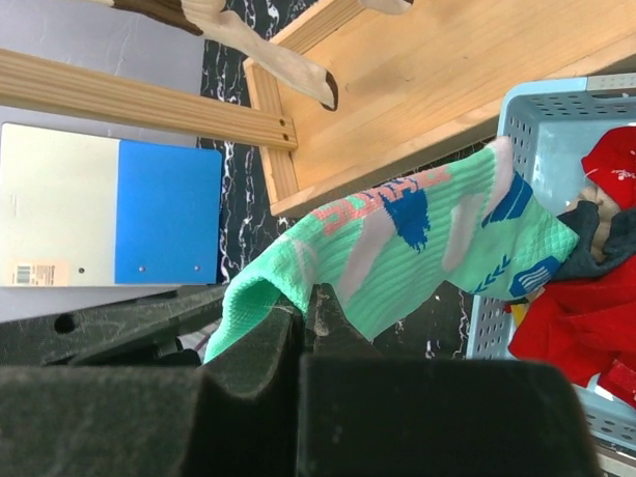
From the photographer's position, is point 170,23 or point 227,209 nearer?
point 170,23

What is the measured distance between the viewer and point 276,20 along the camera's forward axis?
2.264 ft

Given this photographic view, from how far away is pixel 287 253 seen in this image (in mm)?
126

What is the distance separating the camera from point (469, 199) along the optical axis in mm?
201

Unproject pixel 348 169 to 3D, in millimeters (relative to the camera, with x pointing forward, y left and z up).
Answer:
(536, -36, 82)

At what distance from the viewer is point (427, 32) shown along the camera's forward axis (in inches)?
20.31

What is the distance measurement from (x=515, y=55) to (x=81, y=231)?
0.637 meters

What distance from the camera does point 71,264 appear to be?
2.268ft

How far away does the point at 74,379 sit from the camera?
0.033 metres

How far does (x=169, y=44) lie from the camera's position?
80.2 cm

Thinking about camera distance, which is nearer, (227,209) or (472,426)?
(472,426)

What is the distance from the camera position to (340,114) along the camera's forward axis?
1.969 ft

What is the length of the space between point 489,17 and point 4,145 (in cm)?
65.4

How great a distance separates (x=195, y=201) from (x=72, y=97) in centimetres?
34.9

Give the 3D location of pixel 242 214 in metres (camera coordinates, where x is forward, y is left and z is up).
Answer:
(0.746, 0.124, 0.040)

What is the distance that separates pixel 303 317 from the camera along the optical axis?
111mm

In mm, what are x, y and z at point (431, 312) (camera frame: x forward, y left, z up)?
(520, -132, -86)

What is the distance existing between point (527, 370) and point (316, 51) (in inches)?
25.70

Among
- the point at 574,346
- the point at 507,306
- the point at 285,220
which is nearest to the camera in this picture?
the point at 574,346

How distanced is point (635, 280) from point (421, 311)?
0.823 feet

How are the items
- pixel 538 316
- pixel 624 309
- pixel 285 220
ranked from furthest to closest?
pixel 285 220, pixel 538 316, pixel 624 309

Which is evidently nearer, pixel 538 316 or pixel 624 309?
pixel 624 309

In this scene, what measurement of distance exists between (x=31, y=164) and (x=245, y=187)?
1.010 ft
